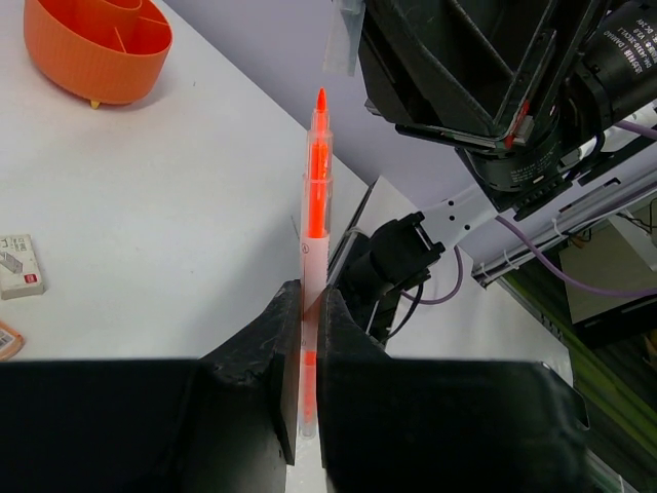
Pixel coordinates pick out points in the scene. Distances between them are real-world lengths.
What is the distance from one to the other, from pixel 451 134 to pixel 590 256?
12.166ft

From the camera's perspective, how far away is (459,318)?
0.729 m

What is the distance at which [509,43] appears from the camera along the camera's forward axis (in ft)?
0.515

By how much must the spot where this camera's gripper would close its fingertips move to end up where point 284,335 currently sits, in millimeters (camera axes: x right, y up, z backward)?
(-4, -3, 55)

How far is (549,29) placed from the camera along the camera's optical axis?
156 mm

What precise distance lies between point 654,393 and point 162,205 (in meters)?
4.333

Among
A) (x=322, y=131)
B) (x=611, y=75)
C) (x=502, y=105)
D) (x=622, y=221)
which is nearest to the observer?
(x=322, y=131)

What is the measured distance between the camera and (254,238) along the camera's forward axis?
53.8 cm

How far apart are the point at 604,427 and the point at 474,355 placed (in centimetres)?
259.6

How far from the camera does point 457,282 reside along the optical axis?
0.775 meters

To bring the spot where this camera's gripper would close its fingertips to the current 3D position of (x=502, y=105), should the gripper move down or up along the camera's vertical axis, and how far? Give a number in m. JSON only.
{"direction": "up", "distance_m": 0.072}

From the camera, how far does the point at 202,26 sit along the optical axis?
2.397ft

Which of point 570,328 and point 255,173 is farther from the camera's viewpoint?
point 570,328

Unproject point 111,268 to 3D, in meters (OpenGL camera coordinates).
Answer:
(-0.220, -0.019, -0.405)

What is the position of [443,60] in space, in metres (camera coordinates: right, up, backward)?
(0.040, 0.065, -0.138)

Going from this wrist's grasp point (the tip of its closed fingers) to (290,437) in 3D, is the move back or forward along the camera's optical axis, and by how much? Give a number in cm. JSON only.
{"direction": "back", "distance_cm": 6.1}

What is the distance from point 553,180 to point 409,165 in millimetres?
516

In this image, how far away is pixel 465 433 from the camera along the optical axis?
0.030 meters

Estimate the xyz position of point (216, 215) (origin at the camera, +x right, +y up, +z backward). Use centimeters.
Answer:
(-14.5, 4.5, -52.1)

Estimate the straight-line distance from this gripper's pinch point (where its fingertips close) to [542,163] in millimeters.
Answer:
179

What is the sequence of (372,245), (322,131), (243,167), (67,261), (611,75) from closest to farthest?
(322,131)
(611,75)
(67,261)
(372,245)
(243,167)

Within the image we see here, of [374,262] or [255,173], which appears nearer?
[374,262]

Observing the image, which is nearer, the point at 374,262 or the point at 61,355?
the point at 61,355

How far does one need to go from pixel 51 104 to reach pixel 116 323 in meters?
0.277

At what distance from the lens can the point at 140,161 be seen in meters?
0.494

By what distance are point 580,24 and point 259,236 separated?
0.437 metres

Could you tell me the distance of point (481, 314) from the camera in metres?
0.783
